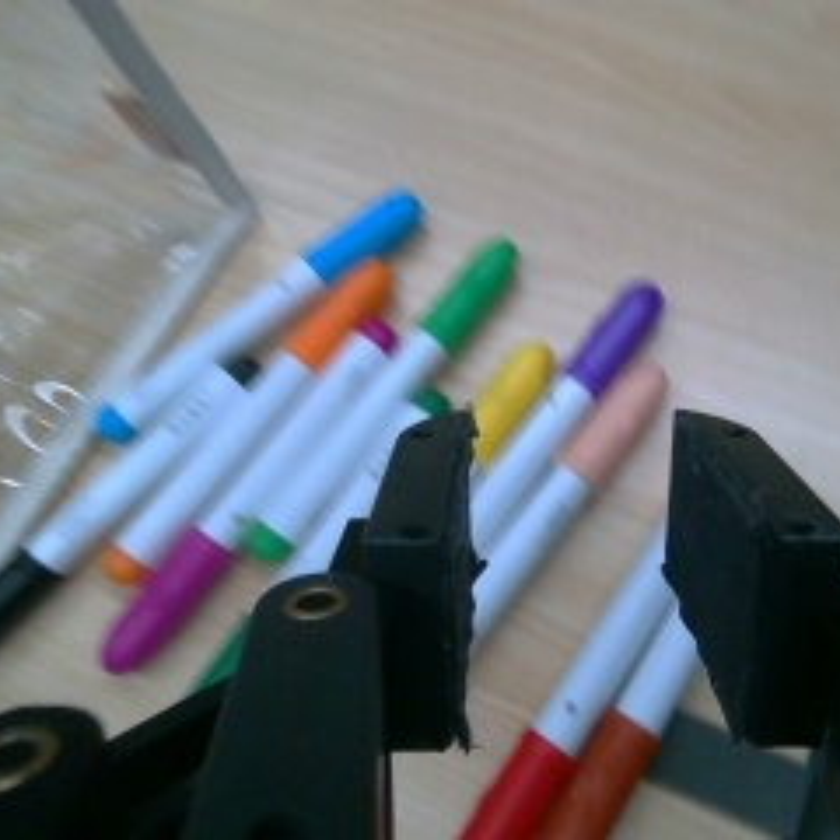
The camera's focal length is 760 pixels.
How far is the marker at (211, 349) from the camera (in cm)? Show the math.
True size ≈ 13.5 cm
Edge pixels: (98, 431), (418, 199)
Size in pixels = √((418 − 98)² + (431 − 199)²) = 395 px
Distance from the camera = focal length × true size ÷ size in pixels = 760 × 13.5 ÷ 395 = 26.0 cm
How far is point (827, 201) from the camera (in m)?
0.29
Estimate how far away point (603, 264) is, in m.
0.28
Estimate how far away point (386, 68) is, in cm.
32.2
